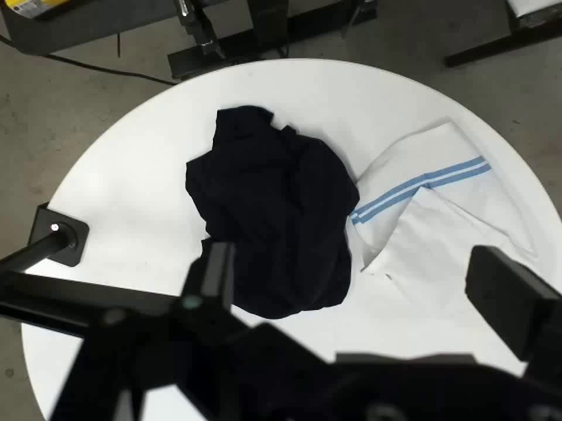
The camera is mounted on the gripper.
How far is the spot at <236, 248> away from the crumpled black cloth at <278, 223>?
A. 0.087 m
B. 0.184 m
A
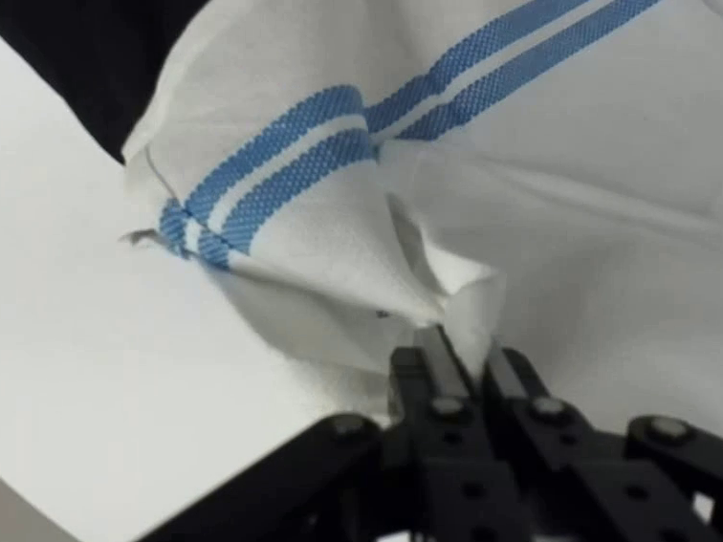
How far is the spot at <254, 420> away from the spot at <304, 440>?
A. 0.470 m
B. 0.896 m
A
